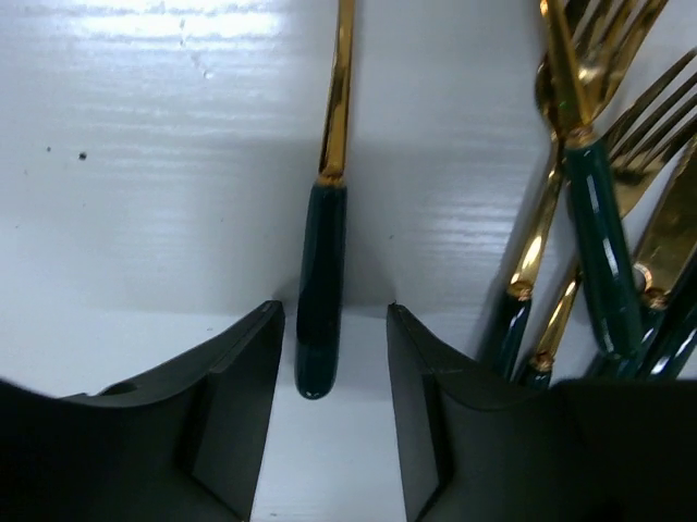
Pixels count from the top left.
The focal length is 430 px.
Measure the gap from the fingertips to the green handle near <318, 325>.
1.1cm

